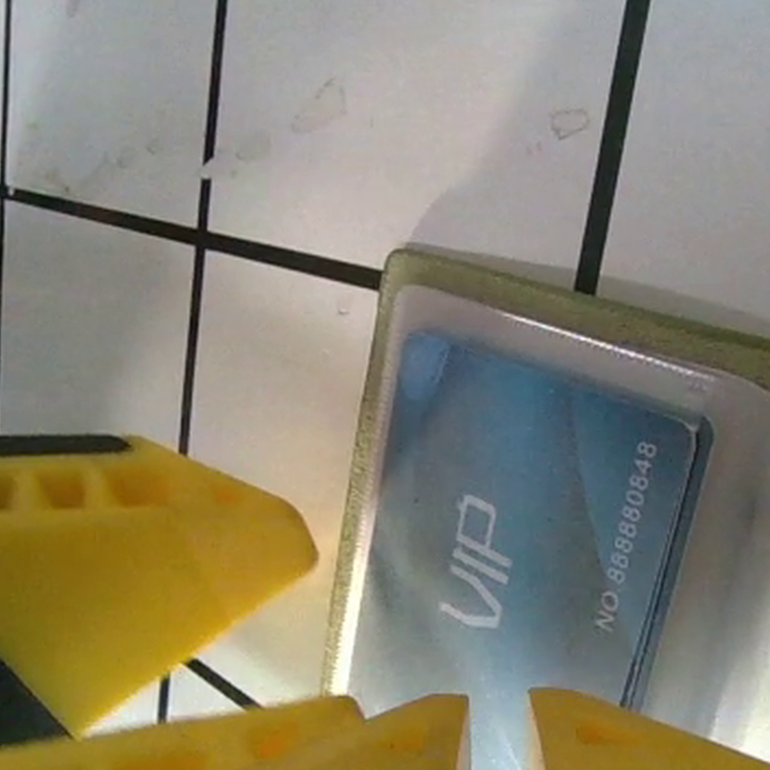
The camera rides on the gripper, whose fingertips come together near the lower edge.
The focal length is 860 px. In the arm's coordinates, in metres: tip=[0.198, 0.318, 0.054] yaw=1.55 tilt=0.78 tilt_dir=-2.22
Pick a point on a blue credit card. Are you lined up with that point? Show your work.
Blue credit card: at (528, 520)
Spot straight below the gripper: (644, 659)
Error right in the image ≈ -0.018 m
Error up in the image ≈ 0.018 m
Image right, in the arm's axes = (cos(yaw), sin(yaw)) = (cos(1.55), sin(1.55)) = (0.021, 1.000)
Image up, in the arm's axes = (-sin(yaw), cos(yaw)) = (-1.000, 0.021)
Move = error right * image right + error up * image up = -0.018 * (0.021, 1.000) + 0.018 * (-1.000, 0.021) = (-0.018, -0.018) m
Goal = tip + move = (0.198, 0.318) + (-0.018, -0.018) = (0.180, 0.300) m
Distance to move = sqrt((-0.018)^2 + (-0.018)^2) = 0.025 m
Lined up (within 0.02 m)? 0.025 >= 0.02, so no
